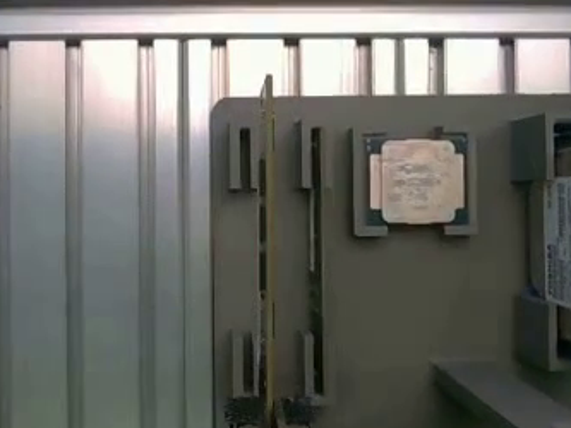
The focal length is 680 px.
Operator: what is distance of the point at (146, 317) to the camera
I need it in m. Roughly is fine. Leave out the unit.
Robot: 0.37
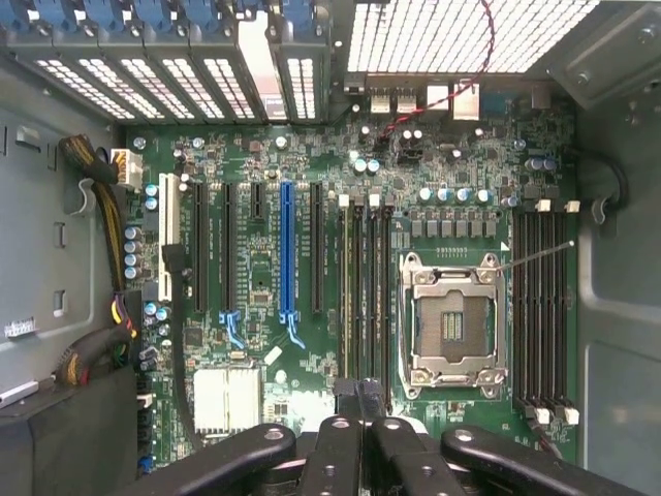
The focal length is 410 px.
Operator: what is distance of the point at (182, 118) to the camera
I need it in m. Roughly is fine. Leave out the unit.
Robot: 0.28
